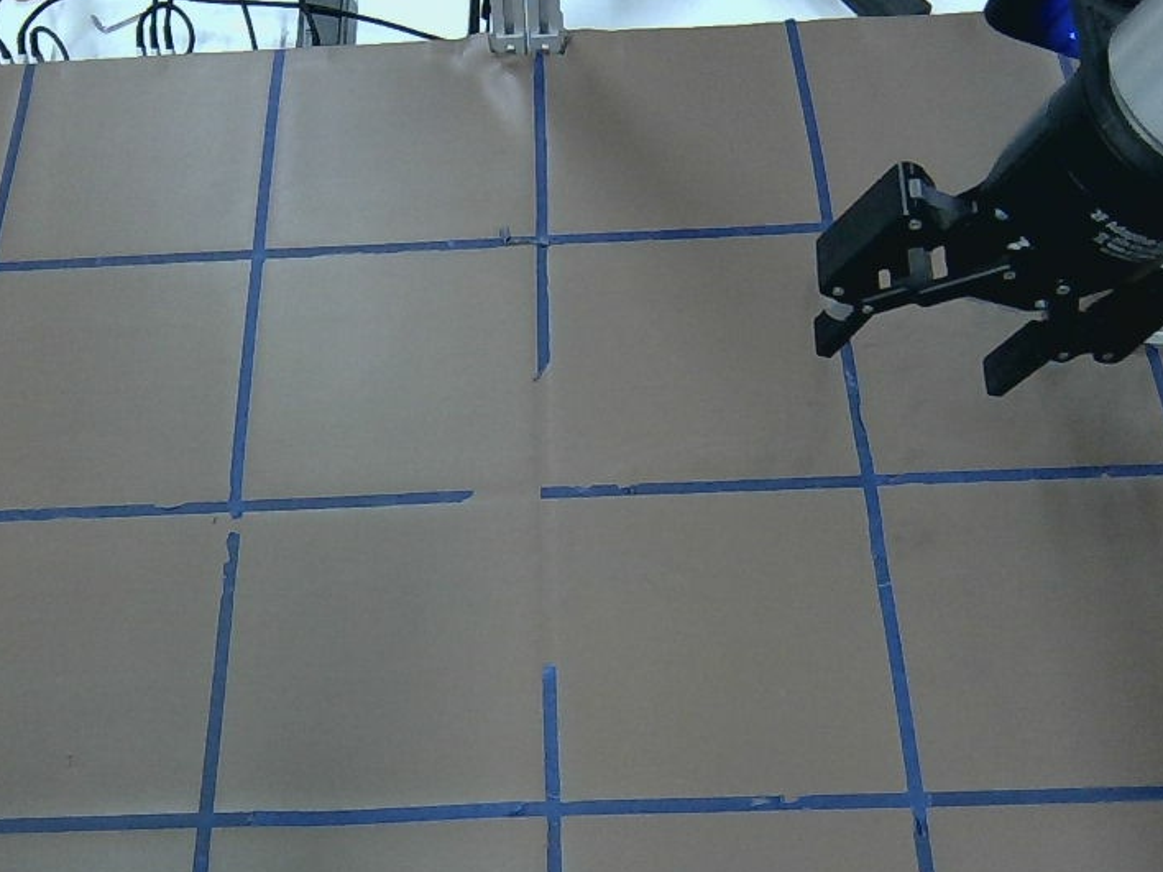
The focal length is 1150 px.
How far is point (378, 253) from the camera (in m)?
0.987
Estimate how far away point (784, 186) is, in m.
0.989
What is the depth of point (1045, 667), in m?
0.804
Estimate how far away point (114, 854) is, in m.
0.789
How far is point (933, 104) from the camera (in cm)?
102.1
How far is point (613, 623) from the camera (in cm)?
83.6
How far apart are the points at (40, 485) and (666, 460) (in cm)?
49.5
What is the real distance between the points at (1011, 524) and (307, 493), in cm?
53.4
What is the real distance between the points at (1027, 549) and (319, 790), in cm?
54.0
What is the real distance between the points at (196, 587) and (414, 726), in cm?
20.3
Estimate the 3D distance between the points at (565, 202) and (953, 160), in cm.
33.7
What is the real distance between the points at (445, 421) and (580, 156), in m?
0.289
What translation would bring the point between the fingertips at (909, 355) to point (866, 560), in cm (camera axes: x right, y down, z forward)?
7.0, 11.1, 30.0
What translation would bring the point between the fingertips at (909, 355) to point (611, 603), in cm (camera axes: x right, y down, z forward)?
-11.8, 14.2, 29.4
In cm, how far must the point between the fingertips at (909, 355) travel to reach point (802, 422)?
35.0
